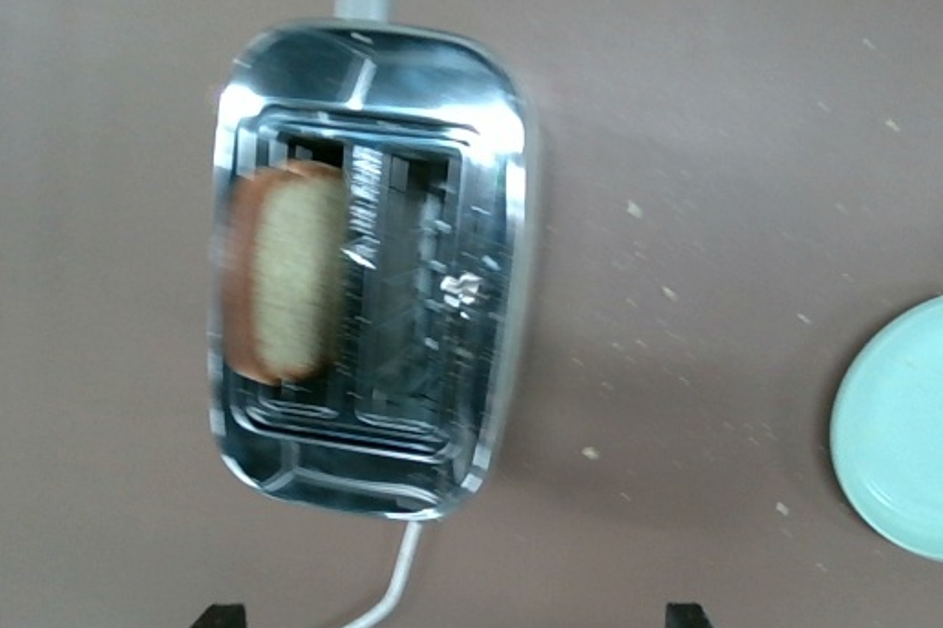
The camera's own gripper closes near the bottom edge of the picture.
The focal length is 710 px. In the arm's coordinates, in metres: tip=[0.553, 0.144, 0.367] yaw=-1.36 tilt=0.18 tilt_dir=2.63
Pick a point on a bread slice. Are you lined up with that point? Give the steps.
Bread slice: at (284, 274)
Spot straight below the gripper: (549, 323)
Error right in the image ≈ -0.112 m
Error up in the image ≈ 0.060 m
Image right, in the arm's axes = (cos(yaw), sin(yaw)) = (cos(-1.36), sin(-1.36)) = (0.209, -0.978)
Image up, in the arm's axes = (-sin(yaw), cos(yaw)) = (0.978, 0.209)
Move = error right * image right + error up * image up = -0.112 * (0.209, -0.978) + 0.060 * (0.978, 0.209) = (0.035, 0.122) m
Goal = tip + move = (0.553, 0.144) + (0.035, 0.122) = (0.588, 0.266) m
Distance to move = sqrt(0.035^2 + 0.122^2) = 0.127 m
Lined up (within 0.02 m)? 0.127 >= 0.02, so no
